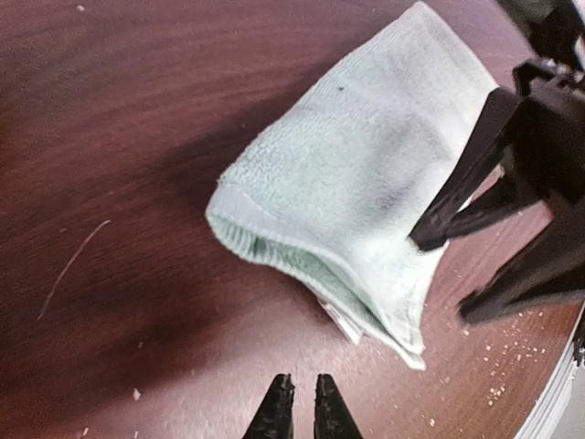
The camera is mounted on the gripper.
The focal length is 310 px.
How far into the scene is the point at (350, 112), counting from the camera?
15.9 centimeters.
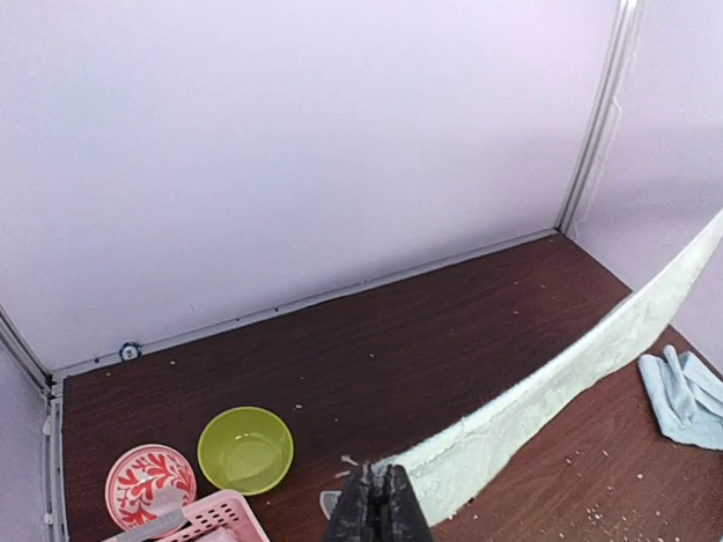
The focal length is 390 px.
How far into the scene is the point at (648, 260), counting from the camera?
73.1 centimeters.
